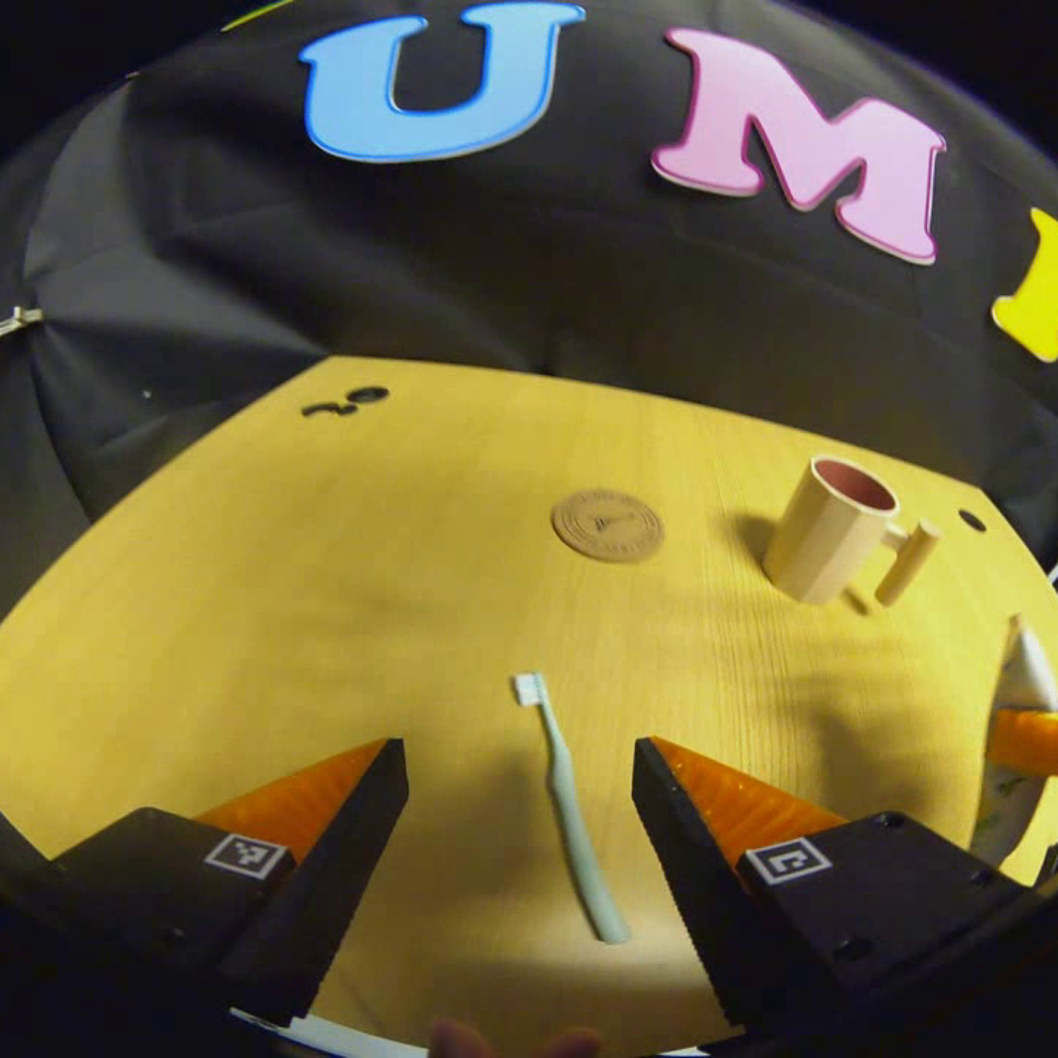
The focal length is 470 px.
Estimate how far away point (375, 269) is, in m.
0.487
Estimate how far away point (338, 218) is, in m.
0.416
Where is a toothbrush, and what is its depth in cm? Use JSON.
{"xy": [531, 685], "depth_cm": 25.6}
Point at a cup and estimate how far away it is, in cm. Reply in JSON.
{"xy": [844, 504], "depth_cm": 26.9}
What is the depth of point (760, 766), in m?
0.217
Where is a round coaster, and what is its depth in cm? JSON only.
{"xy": [609, 526], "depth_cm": 37.6}
